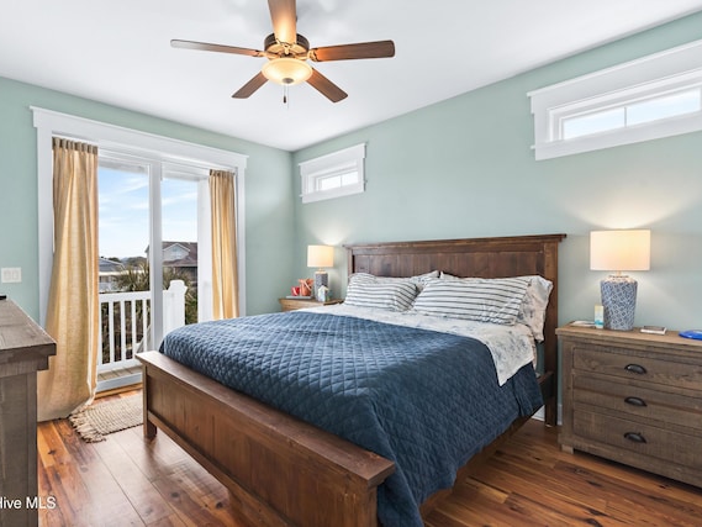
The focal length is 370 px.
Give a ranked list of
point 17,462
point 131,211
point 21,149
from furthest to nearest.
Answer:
point 131,211 → point 21,149 → point 17,462

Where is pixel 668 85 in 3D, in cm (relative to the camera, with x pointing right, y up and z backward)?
(201, 113, -245)

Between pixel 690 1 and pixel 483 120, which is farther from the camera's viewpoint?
pixel 483 120

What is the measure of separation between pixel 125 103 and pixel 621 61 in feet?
12.9

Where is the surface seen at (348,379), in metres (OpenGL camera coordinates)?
(-0.01, -0.46, -1.47)

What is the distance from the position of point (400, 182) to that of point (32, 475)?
3.47 m

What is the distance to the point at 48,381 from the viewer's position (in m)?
2.90

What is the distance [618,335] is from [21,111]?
178 inches

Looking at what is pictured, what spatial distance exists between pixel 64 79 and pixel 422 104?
118 inches

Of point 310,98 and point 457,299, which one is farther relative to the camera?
point 310,98

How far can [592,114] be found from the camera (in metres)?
2.77

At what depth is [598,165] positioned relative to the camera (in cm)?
266

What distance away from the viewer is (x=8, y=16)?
7.05ft

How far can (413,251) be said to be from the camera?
141 inches

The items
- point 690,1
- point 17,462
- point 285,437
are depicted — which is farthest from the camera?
point 690,1

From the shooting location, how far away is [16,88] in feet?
9.43

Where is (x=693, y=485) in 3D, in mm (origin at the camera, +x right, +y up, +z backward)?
(1788, -1160, -2015)

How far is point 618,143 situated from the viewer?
258 centimetres

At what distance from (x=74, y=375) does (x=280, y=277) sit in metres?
2.39

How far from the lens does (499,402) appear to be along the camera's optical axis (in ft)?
6.61

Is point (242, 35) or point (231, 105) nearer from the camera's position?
point (242, 35)

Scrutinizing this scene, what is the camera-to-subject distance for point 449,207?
3436mm

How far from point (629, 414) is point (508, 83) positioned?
2.49 meters
